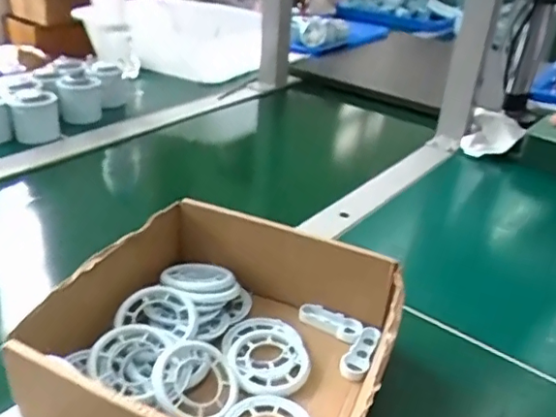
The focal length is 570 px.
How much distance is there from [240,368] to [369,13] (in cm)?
139.7

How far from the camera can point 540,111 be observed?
0.825m

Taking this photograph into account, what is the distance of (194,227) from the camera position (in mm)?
465

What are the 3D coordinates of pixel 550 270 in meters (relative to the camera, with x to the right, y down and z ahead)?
(0.414, 0.093, 0.862)

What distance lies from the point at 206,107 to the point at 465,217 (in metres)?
0.468

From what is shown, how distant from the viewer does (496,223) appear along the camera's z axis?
2.665ft

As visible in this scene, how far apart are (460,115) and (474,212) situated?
14.7 centimetres

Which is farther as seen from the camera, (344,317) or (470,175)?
(470,175)

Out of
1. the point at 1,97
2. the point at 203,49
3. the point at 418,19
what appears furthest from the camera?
the point at 418,19

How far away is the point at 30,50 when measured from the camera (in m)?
2.512

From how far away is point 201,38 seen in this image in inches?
44.33

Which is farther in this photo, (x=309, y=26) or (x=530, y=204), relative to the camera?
(x=309, y=26)

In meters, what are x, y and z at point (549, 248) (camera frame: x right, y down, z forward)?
(0.390, 0.058, 0.814)

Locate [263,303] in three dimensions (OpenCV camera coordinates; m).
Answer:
(-0.011, 0.077, 0.463)

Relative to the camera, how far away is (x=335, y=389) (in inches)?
15.53

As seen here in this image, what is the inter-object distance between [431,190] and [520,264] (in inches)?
8.22

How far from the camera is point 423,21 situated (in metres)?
1.681

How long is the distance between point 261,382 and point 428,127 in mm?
658

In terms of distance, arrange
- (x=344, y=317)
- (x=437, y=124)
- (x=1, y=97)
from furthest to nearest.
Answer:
1. (x=437, y=124)
2. (x=1, y=97)
3. (x=344, y=317)

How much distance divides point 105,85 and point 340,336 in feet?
1.706

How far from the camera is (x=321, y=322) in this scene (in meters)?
0.442

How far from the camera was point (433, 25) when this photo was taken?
1692 mm
